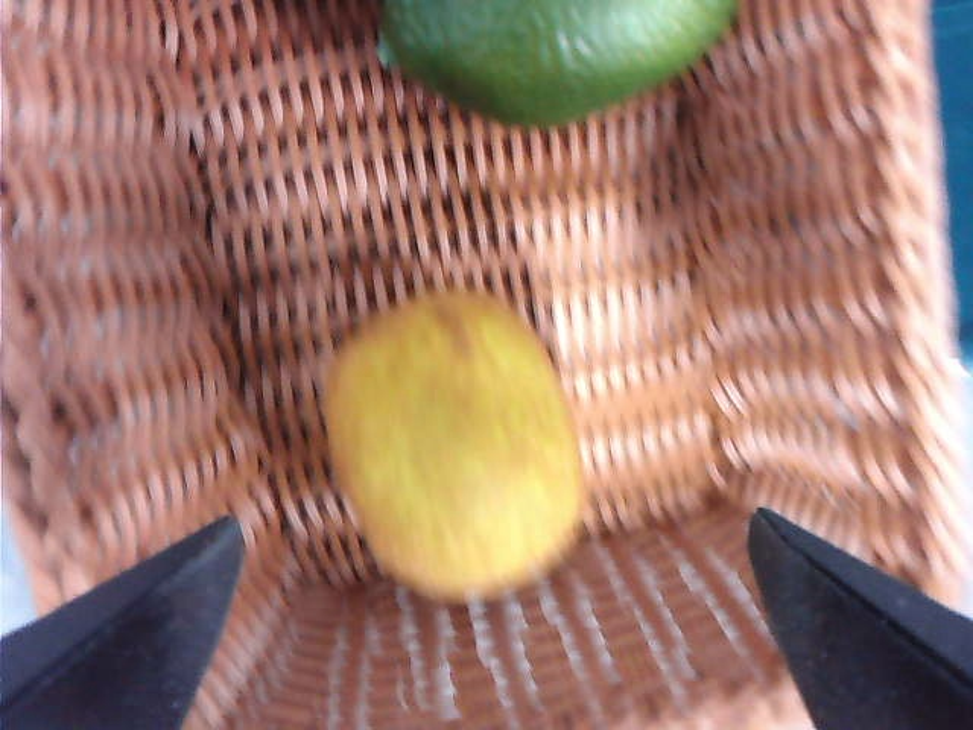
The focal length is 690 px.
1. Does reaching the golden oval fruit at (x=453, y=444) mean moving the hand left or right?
Left.
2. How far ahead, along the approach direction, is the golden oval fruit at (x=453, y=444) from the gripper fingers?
2.7 centimeters.
